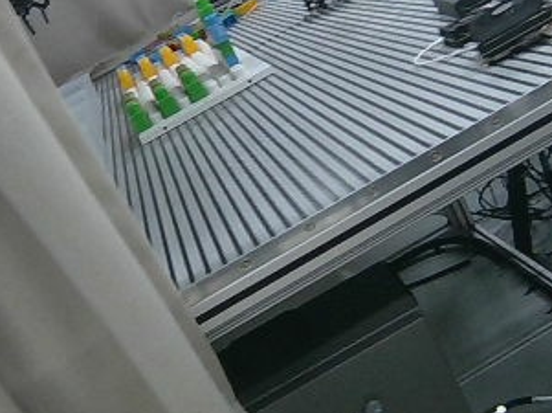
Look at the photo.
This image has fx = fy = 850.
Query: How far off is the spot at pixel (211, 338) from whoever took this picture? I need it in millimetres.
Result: Approximately 920 mm
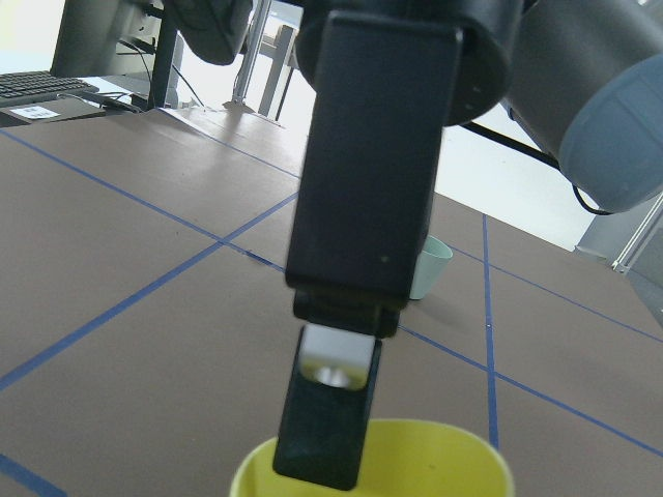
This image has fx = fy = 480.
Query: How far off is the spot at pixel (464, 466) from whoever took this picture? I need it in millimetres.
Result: Approximately 202 mm
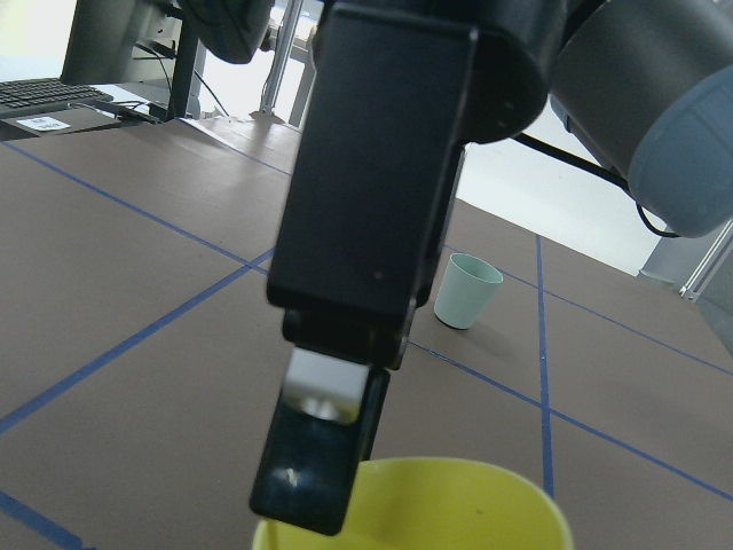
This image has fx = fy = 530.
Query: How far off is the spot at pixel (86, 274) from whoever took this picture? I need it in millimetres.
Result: Approximately 545 mm
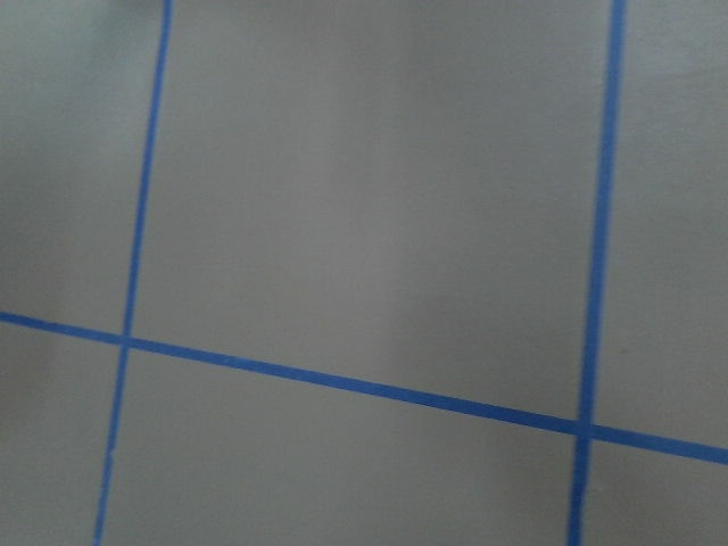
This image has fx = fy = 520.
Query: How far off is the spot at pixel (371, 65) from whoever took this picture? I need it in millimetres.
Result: Approximately 436 mm
